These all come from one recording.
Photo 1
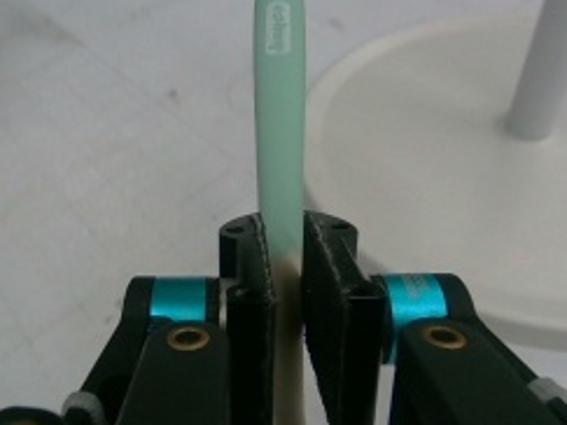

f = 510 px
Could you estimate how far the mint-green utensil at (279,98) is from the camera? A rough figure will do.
10 cm
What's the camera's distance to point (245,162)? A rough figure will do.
25 cm
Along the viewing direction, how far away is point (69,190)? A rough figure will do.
25 cm
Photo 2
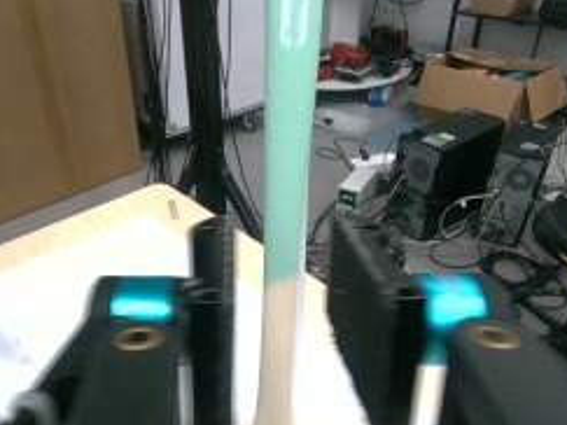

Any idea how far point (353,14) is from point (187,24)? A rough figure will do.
189 cm
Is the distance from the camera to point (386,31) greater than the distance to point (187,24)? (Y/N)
Y
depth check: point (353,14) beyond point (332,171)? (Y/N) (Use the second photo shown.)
Y
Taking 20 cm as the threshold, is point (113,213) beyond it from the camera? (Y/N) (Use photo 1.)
Y
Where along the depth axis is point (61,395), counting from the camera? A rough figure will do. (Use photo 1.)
18 cm
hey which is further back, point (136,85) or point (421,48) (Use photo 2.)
Point (421,48)
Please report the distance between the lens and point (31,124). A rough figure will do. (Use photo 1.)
29 cm
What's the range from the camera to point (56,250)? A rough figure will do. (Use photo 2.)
69 cm
